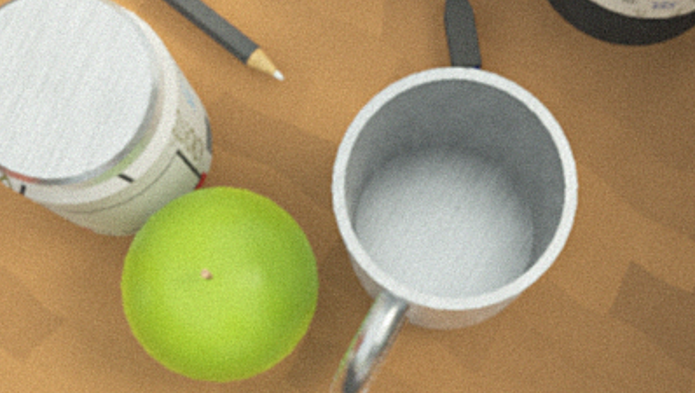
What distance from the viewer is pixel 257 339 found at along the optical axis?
456mm

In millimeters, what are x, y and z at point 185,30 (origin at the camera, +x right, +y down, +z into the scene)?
(-59, -61, 523)

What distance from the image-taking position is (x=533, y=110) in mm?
406

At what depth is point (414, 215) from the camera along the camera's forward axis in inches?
19.93

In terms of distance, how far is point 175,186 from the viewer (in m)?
0.472

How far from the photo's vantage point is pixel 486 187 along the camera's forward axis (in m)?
0.507

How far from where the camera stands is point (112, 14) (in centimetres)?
41.5

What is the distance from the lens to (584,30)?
0.514 metres

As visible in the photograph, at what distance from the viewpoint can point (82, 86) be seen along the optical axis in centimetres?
41.2

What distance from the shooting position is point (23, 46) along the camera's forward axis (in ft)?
1.360
